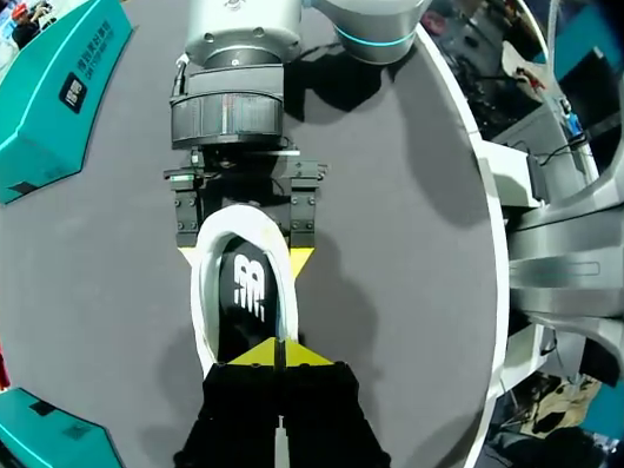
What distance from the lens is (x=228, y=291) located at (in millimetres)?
212

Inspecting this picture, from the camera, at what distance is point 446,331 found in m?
0.279

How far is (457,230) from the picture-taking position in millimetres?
302

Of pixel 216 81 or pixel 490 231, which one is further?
pixel 490 231

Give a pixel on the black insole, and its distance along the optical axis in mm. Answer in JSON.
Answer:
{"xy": [244, 291], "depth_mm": 213}

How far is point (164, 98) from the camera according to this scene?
0.275 metres

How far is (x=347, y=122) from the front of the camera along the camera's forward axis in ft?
0.992

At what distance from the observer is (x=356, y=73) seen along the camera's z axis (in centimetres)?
32.1

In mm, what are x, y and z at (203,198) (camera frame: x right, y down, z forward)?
(-122, -41, 261)

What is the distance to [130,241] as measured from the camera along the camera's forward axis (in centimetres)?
24.1

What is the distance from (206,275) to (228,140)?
0.371 feet

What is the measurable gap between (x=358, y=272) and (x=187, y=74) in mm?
369

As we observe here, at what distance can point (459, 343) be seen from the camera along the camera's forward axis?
0.279m

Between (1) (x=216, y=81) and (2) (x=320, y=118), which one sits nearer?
(1) (x=216, y=81)

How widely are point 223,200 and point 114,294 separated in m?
0.181

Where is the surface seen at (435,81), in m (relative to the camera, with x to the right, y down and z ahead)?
(0.227, -0.275, 0.349)

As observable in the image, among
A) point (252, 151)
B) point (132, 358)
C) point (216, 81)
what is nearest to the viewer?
point (216, 81)

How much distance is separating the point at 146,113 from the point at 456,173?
1.493ft
